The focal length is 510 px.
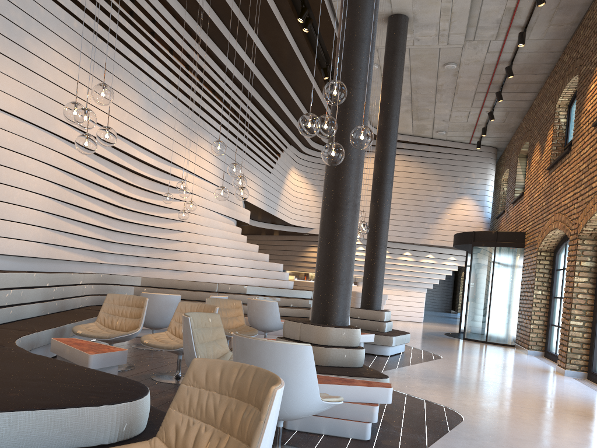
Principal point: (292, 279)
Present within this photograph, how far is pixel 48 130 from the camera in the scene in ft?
19.1

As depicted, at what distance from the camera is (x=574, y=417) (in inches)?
202

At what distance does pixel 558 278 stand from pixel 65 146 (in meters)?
9.33

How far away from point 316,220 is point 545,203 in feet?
25.9

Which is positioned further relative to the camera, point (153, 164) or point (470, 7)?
point (470, 7)

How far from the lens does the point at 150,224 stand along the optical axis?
8870 mm

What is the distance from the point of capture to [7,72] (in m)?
5.17

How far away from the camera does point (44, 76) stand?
18.6 ft

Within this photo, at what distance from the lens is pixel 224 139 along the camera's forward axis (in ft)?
35.0

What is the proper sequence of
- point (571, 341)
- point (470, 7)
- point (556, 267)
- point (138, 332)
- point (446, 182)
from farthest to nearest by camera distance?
point (446, 182), point (556, 267), point (470, 7), point (571, 341), point (138, 332)

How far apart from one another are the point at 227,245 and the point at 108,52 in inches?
176

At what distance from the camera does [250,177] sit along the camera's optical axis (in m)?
12.4

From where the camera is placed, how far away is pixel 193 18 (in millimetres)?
8821

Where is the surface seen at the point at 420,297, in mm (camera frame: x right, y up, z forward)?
(4671, -661, 18743)

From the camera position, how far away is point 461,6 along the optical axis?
8.75m

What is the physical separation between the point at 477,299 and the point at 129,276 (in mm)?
8442

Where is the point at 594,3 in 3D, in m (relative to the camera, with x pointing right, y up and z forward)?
(4.94, 4.50, 8.39)

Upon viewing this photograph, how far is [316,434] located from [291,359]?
116cm

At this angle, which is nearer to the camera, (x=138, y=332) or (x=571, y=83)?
(x=138, y=332)

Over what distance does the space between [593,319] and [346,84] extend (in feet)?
18.9

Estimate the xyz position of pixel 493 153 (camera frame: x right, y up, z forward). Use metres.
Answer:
(6.70, 4.22, 17.13)

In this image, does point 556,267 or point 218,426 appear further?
point 556,267

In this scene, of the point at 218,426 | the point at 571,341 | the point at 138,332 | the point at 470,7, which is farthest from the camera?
the point at 470,7
